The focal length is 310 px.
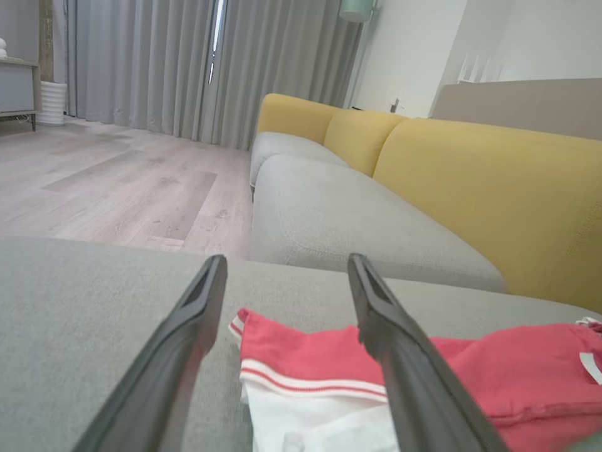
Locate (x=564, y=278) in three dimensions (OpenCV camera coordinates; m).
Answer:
(0.580, 0.116, 0.681)

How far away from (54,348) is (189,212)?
1.335 m

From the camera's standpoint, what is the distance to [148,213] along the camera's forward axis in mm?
1372

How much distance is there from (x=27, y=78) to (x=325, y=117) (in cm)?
225.5

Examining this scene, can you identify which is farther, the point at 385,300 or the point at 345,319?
the point at 345,319

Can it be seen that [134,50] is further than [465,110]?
Yes

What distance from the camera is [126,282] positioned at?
309mm

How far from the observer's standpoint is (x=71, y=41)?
115.07 inches

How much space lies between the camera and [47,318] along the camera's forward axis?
236 mm

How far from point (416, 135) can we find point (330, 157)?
62.5cm

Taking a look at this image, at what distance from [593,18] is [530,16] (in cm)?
38.6

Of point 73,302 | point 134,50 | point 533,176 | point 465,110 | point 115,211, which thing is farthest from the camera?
point 134,50

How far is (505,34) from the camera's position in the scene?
1.713 meters

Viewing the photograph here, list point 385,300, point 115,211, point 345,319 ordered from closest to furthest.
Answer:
point 385,300, point 345,319, point 115,211

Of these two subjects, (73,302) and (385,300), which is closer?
(385,300)

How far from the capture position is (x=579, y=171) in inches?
26.67

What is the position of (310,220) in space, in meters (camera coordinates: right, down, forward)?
(0.021, -0.012, 0.704)

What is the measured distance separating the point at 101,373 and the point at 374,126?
5.936ft

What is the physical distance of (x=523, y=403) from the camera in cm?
22.8

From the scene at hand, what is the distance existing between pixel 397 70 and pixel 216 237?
1.902m

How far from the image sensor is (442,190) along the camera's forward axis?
1093mm

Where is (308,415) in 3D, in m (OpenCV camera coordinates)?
(0.004, 0.115, 0.180)

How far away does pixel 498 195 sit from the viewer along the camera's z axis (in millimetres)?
854
